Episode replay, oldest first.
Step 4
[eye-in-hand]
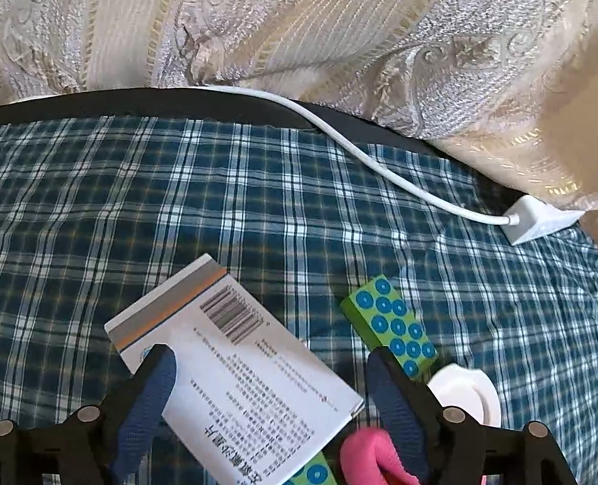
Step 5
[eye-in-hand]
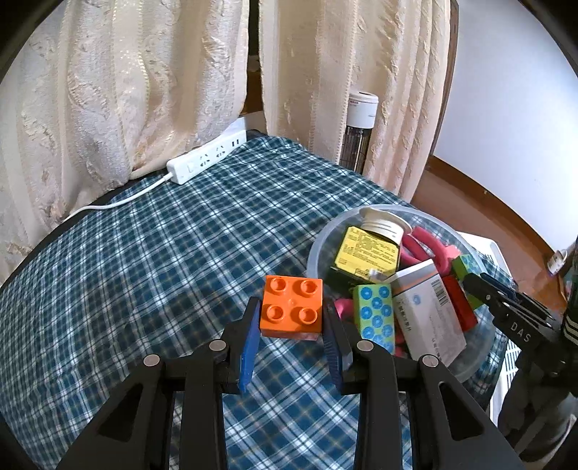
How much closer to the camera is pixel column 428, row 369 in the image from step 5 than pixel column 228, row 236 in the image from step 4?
125 millimeters

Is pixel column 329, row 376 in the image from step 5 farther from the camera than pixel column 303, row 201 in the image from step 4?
Nope

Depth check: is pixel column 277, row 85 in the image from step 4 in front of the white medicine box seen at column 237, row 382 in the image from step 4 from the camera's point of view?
Nope

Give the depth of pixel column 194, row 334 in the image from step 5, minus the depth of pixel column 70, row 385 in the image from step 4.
70 millimeters

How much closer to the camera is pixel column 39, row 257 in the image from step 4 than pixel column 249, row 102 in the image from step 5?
331 millimeters

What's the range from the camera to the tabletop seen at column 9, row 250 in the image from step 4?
~138 millimeters

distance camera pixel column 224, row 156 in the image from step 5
~414 millimeters

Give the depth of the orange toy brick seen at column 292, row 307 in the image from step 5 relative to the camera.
~110 millimeters

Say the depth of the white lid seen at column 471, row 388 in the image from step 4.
~148 millimeters

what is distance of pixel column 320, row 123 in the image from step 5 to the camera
~494 millimeters

